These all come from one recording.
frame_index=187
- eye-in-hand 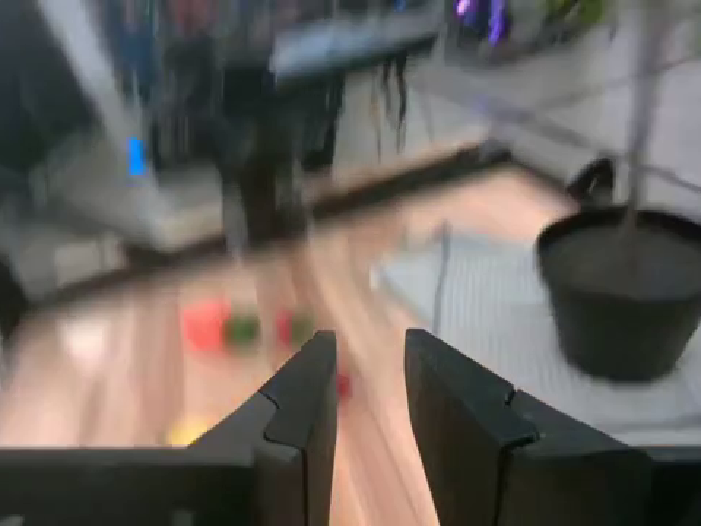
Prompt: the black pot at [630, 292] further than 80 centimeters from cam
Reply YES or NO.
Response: NO

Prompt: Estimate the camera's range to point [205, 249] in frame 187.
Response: 65.6 centimeters

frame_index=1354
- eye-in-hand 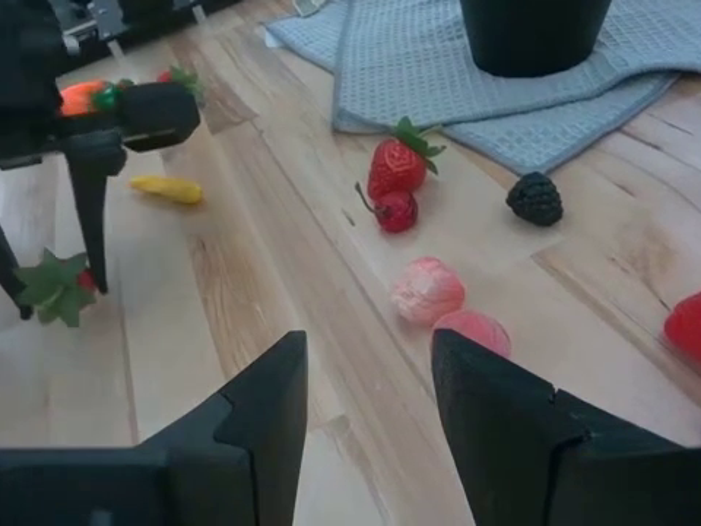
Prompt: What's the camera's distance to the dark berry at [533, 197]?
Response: 23.4 centimeters

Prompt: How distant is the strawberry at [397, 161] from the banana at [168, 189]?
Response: 15.8 centimeters

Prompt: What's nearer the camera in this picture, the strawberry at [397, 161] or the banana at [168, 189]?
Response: the strawberry

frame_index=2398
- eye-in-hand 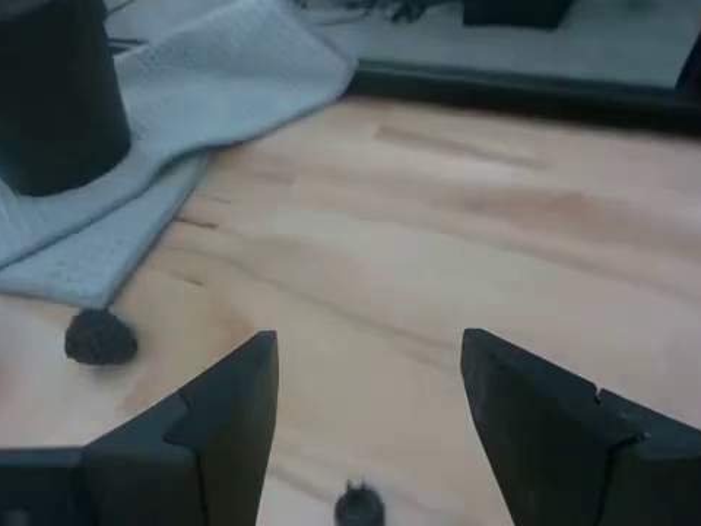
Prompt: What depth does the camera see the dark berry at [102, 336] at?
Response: 18.1 centimeters

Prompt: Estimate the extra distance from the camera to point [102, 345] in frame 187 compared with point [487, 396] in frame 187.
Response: 46.8 centimeters

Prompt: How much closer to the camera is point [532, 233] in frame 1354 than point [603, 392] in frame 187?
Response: 12.0 centimeters

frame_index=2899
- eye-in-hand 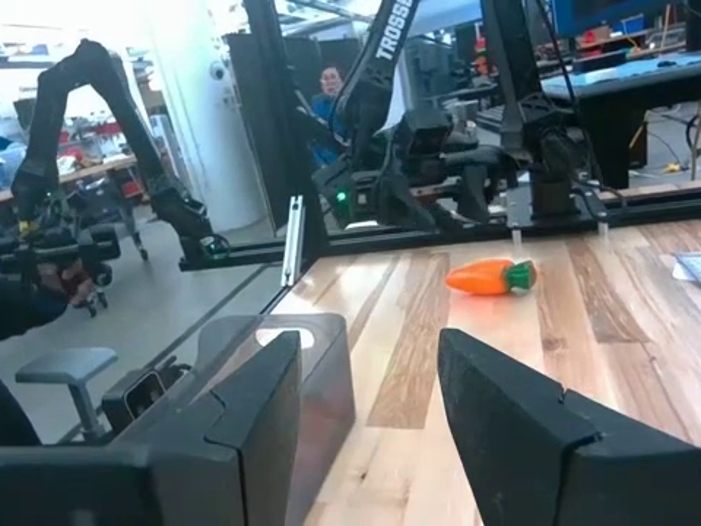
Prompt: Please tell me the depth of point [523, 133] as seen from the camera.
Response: 61.1 centimeters

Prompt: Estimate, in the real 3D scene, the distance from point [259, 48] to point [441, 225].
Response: 36.9 centimeters

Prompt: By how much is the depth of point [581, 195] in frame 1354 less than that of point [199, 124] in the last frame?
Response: 399.6 centimeters

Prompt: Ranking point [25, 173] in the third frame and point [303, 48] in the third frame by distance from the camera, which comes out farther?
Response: point [303, 48] in the third frame

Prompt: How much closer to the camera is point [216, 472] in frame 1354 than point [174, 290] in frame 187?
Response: 56.7 centimeters

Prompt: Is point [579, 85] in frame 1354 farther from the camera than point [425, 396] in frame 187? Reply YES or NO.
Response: YES

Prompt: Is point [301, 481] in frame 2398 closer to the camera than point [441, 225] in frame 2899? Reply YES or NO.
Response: YES

